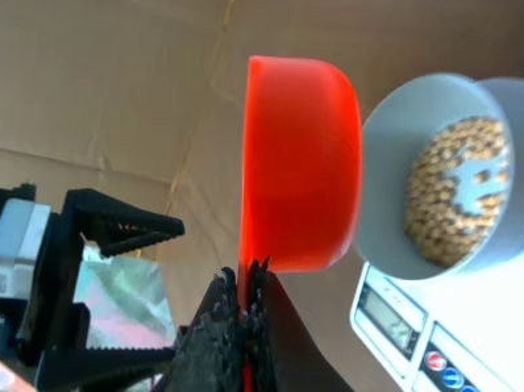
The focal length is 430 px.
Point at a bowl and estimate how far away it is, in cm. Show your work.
Location: (441, 98)
Opposite edges: (444, 274), (458, 75)
Apparent size = sqrt((458 - 444)**2 + (274 - 75)**2) = 199 px
Real size ~ 11.6 cm
Distance from the camera = focal length * real size / apparent size = 430 * 11.6 / 199 = 25.1 cm
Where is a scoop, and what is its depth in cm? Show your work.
Location: (302, 170)
Opposite edges: (243, 181), (360, 186)
Apparent size = sqrt((360 - 243)**2 + (186 - 181)**2) = 117 px
Real size ~ 2.9 cm
Distance from the camera = focal length * real size / apparent size = 430 * 2.9 / 117 = 10.7 cm
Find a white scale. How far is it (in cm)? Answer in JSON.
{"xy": [497, 328], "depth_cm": 23.9}
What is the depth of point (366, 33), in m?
0.461
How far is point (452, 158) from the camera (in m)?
0.267
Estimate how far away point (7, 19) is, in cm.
86.1
